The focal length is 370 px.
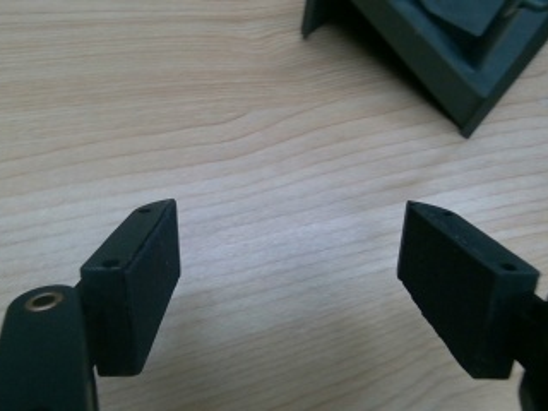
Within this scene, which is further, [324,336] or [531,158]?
[531,158]

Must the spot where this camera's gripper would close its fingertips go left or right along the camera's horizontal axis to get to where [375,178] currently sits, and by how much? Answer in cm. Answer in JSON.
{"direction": "right", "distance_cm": 3.5}

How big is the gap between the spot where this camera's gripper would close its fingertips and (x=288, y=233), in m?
0.019

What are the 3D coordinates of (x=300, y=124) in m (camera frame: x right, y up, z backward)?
(0.011, 0.034, -0.158)

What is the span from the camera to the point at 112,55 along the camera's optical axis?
0.166 m

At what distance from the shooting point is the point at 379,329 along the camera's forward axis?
119mm

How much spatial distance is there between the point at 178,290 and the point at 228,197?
38 mm

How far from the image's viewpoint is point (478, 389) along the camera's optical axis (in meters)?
0.113

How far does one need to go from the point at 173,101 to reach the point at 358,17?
11.4 centimetres

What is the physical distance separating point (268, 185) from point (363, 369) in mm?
70

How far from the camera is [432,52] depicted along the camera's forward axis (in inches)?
6.05

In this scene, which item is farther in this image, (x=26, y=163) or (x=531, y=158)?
(x=531, y=158)

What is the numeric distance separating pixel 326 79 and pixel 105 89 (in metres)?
0.099

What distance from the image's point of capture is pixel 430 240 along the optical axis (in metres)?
0.088

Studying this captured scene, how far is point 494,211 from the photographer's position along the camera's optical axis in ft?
0.480

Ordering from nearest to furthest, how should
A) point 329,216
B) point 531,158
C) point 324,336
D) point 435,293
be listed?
point 435,293 < point 324,336 < point 329,216 < point 531,158

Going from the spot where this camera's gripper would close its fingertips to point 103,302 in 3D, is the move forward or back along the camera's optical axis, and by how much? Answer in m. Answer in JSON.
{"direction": "back", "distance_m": 0.047}

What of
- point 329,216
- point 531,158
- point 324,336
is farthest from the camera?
point 531,158

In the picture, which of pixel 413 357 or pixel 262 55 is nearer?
pixel 413 357

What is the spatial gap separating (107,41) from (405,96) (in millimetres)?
142

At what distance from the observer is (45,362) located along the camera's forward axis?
1.97 inches

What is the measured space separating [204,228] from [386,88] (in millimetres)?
109

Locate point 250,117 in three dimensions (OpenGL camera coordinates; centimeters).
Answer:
(-1.0, 3.7, -15.7)

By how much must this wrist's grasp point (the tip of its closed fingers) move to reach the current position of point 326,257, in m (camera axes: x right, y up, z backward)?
(0.013, -0.011, -0.016)

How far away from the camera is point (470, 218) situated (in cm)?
14.3

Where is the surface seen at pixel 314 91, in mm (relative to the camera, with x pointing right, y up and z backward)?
(18, 51, -169)

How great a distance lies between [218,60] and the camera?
172mm
